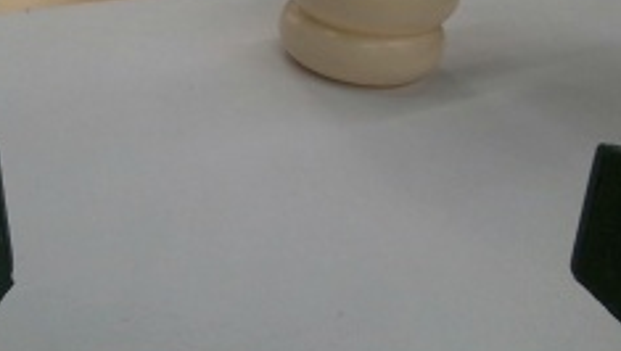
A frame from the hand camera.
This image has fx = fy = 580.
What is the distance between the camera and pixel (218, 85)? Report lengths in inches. 12.7 in
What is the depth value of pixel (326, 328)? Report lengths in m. 0.198 m
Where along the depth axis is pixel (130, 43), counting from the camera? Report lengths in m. 0.352 m
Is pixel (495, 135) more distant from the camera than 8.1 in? Yep
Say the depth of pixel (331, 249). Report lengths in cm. 23.0 cm
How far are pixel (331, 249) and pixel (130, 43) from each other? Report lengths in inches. 8.1 in
